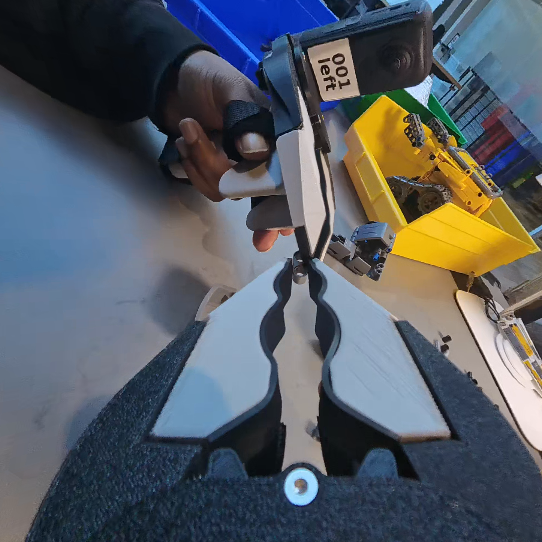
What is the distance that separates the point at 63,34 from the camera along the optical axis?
25.1 centimetres

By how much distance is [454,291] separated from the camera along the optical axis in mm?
436

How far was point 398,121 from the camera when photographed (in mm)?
455

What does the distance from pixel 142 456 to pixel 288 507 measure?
3.1cm

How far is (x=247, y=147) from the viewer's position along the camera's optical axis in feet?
0.59

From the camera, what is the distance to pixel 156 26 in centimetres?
23.9

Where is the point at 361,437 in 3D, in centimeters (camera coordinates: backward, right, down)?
(-6.4, 2.1, 3.8)

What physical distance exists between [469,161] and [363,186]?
0.530 feet

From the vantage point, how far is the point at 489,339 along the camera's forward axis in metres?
0.40

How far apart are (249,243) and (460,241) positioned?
29.9 centimetres

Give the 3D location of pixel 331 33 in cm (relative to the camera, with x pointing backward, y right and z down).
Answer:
(-20.7, 4.3, -15.6)

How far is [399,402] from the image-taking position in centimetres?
6.5

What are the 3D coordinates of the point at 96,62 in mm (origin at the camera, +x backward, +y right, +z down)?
(-255, -127, -154)

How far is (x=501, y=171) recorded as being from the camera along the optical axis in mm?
4183

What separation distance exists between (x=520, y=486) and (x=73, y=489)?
0.08 metres

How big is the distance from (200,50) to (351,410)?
10.69 inches

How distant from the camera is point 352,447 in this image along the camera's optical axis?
6.8 cm

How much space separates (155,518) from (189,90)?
254mm
